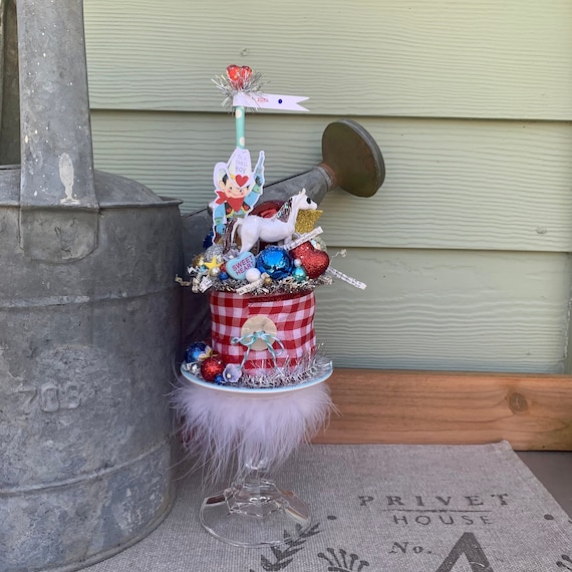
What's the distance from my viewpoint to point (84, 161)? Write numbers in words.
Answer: Fifty-three centimetres.
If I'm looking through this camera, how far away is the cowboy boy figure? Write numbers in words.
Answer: Fifty-seven centimetres.
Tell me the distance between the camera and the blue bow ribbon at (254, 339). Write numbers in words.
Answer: Fifty-six centimetres.
